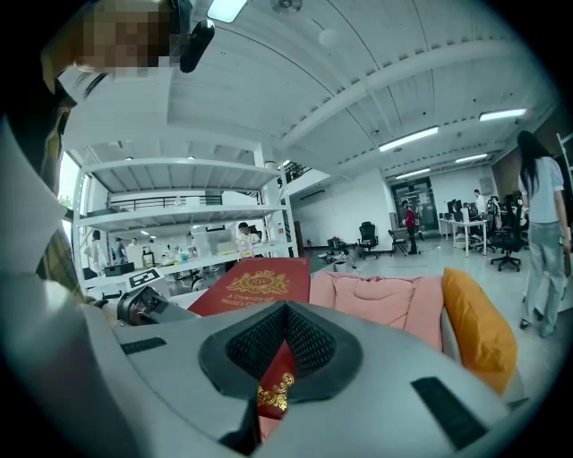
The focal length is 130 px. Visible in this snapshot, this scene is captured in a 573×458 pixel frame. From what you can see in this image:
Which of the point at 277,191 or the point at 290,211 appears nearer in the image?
the point at 290,211

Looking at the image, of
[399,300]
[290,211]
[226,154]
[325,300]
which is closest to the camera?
[399,300]

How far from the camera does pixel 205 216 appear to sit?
1.164 m

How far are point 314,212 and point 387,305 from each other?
5.085 meters

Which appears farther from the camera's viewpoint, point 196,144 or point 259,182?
point 196,144

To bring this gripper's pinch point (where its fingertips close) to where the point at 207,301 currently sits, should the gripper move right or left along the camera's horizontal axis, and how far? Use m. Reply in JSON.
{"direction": "left", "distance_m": 0.113}

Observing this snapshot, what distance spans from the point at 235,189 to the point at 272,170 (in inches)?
24.99

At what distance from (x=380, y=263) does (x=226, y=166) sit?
151.53 inches

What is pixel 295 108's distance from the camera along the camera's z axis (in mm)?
1597

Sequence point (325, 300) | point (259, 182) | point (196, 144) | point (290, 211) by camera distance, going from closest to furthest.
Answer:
point (325, 300), point (290, 211), point (259, 182), point (196, 144)

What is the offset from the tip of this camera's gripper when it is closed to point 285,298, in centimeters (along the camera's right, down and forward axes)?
(0.5, 4.4, 7.5)

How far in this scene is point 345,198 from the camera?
14.844 ft

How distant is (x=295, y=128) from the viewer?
1981 mm

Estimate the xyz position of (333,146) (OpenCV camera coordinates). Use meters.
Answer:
(1.077, -1.931, 2.698)

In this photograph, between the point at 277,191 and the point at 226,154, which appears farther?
the point at 226,154

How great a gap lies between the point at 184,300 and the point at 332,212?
488.4 cm

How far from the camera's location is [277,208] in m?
1.442

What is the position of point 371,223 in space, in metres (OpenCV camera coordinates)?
(2.779, -0.250, 4.004)

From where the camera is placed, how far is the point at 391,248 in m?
3.595

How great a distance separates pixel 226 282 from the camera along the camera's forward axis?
21.4 cm

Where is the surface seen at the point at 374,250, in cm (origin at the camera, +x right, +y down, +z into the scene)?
(290.8, 66.2, 396.3)

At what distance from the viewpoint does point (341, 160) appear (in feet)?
11.215

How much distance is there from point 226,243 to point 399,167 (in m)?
5.671

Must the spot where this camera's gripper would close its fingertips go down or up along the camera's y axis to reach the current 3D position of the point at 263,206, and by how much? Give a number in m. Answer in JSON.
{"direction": "up", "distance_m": 0.301}

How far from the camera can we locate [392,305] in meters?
0.422

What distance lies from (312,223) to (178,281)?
16.391 feet

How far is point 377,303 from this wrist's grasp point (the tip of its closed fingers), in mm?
591
